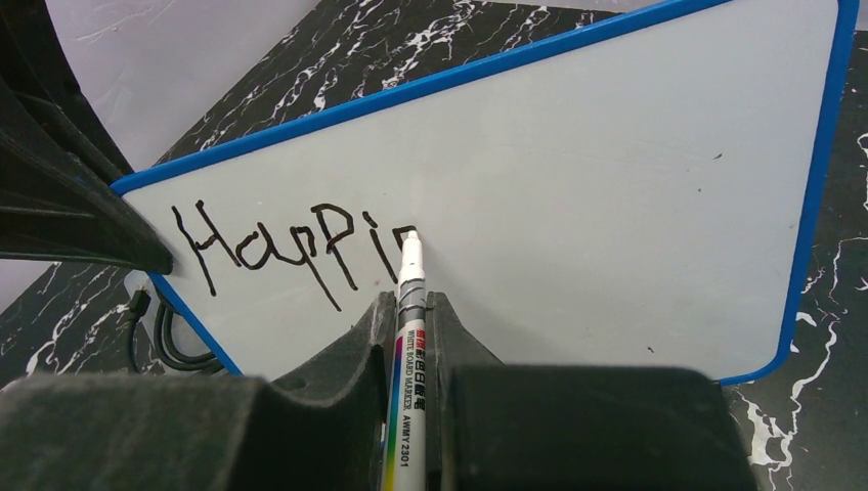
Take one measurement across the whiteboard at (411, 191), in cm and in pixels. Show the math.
Real span ≈ 29.0 cm
Opposite edges: (116, 191), (821, 191)
Span in pixels = 821 − 116 = 705 px
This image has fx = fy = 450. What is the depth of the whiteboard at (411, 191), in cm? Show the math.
Depth = focal length × real span / span in pixels = 450 × 29.0 / 705 = 18.5 cm
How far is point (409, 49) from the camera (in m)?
0.572
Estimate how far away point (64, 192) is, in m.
0.176
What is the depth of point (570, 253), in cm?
19.4
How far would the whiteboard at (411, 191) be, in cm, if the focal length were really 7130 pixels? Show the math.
Depth = focal length × real span / span in pixels = 7130 × 29.0 / 705 = 293.3 cm
